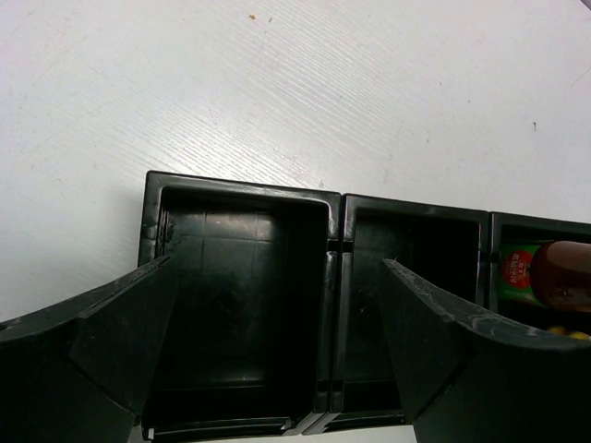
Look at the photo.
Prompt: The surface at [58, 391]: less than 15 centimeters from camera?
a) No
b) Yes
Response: b) Yes

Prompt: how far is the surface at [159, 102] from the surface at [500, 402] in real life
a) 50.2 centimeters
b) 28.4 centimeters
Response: b) 28.4 centimeters

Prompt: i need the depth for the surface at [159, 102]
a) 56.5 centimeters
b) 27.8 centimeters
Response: b) 27.8 centimeters

